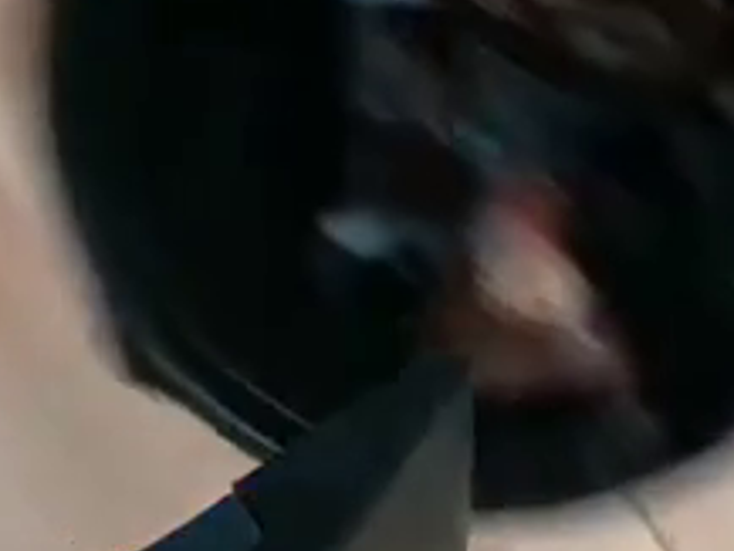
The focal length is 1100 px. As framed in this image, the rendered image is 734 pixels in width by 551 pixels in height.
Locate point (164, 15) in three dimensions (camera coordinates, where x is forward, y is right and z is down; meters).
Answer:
(0.211, -0.036, -0.048)

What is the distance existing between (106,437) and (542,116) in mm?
140

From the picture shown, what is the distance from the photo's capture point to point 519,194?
0.241 meters

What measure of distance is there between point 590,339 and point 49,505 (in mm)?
164

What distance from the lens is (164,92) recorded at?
0.214 m

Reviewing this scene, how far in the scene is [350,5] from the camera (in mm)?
267

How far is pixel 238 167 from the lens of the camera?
0.241 metres

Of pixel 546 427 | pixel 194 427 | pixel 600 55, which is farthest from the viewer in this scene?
pixel 194 427

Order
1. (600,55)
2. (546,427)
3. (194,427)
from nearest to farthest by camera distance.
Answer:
(546,427) < (600,55) < (194,427)

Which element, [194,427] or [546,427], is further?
[194,427]

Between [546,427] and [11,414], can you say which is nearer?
[546,427]

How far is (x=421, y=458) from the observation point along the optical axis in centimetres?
8.5

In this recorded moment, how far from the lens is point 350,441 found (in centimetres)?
8.7

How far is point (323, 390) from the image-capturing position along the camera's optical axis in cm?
20.2

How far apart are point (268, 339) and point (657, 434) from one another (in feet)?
0.242

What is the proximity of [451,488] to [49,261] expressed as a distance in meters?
0.229

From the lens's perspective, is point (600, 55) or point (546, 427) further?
point (600, 55)

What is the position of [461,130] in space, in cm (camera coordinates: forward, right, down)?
(26.7, 2.3, -3.5)

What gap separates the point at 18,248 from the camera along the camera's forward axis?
1.010 feet

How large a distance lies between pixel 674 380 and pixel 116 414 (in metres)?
0.161

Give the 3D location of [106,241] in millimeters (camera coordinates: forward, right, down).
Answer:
(184, -39, -6)

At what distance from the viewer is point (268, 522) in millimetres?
74

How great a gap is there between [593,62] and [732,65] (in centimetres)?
3.3
